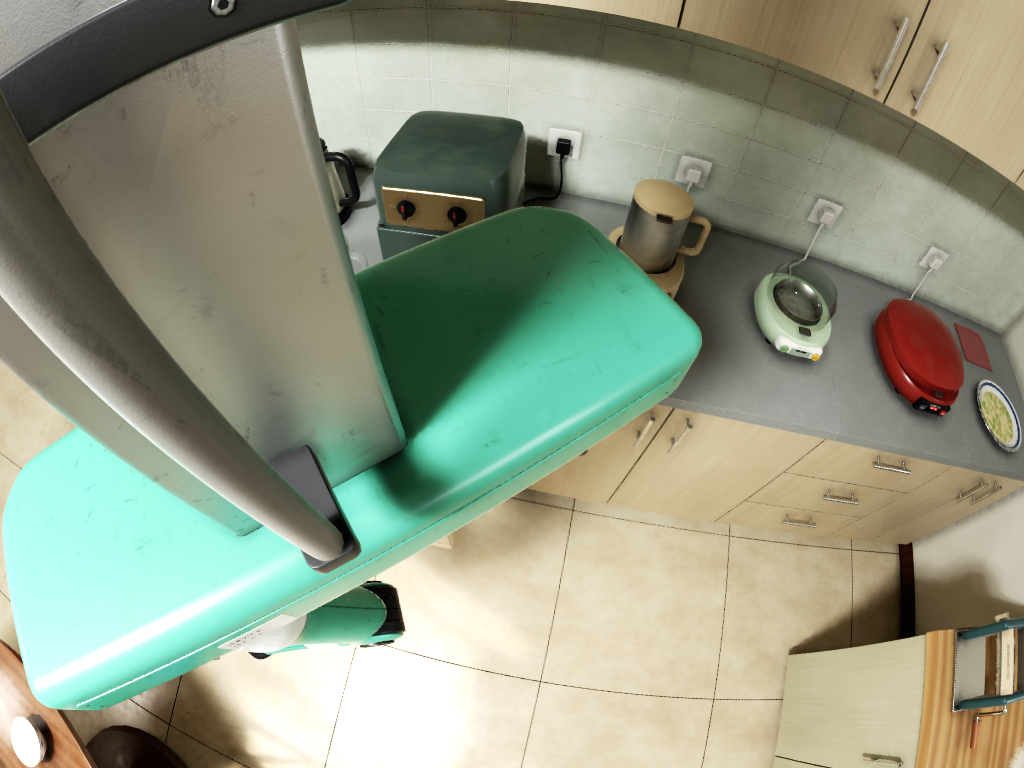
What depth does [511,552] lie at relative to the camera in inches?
61.02

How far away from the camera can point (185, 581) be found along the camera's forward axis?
0.653ft

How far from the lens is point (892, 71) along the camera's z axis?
495 millimetres

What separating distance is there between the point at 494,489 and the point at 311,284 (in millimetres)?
166

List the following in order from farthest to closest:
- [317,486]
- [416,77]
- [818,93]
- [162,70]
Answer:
1. [416,77]
2. [818,93]
3. [317,486]
4. [162,70]

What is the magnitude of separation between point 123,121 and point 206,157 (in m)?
0.022

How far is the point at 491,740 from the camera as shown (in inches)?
47.89

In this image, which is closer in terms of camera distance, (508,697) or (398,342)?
(398,342)

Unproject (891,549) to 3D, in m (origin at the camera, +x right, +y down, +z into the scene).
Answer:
(1.632, 0.712, 1.547)

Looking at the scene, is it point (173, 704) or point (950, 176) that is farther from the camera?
point (173, 704)

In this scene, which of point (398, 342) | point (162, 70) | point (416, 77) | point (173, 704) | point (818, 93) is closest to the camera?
point (162, 70)

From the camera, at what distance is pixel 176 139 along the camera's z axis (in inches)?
3.01

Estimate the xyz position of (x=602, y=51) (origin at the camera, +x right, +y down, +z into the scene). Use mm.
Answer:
(203, -746, 896)

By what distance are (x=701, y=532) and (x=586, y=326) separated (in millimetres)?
1563

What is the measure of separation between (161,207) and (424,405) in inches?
7.35

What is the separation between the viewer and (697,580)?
4.953ft

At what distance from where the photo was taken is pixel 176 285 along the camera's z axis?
10.3cm

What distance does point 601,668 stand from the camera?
4.435 ft

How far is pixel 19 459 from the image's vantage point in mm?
1524

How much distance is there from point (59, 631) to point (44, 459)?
12.3 cm

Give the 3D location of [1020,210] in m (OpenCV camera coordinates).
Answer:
(1.482, -0.506, 0.778)
